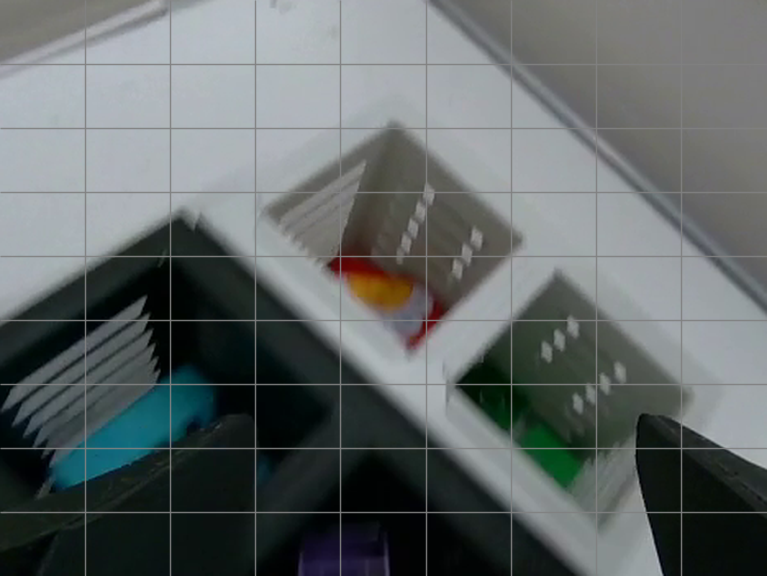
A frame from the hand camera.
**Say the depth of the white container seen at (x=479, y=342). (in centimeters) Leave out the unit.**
23.4

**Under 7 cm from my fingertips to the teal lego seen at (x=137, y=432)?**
No

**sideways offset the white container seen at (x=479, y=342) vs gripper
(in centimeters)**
1.1 right

